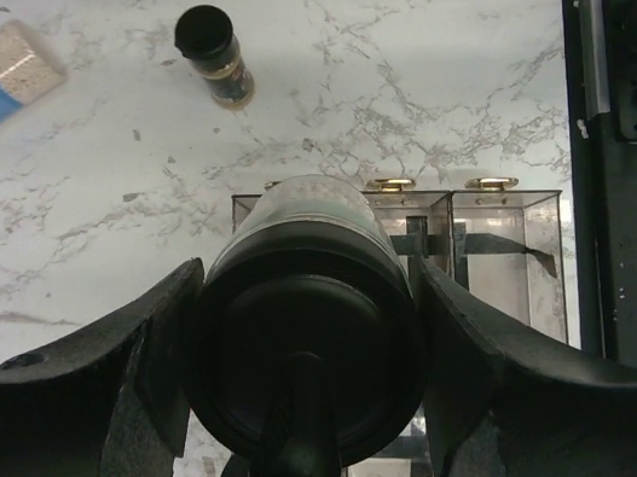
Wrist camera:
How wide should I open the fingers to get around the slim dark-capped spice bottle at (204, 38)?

3 centimetres

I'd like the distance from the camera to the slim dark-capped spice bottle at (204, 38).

32 centimetres

